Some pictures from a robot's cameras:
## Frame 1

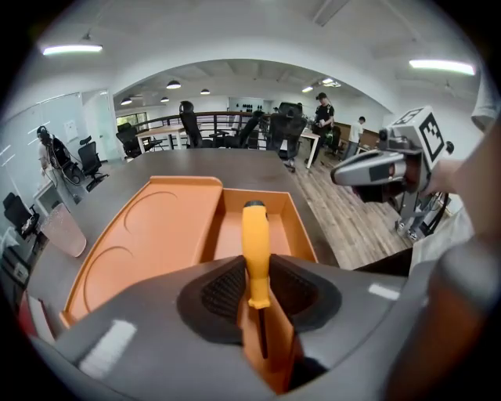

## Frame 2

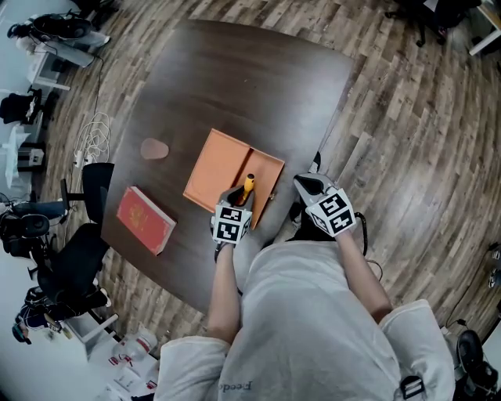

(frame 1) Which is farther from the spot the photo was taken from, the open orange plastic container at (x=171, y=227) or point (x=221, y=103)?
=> Point (x=221, y=103)
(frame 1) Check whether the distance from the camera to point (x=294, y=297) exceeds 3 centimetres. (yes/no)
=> Yes
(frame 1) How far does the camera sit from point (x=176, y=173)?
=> 34.9 centimetres
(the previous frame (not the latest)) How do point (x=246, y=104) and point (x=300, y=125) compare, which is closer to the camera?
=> Point (x=300, y=125)
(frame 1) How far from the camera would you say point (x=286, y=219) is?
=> 19.9 centimetres
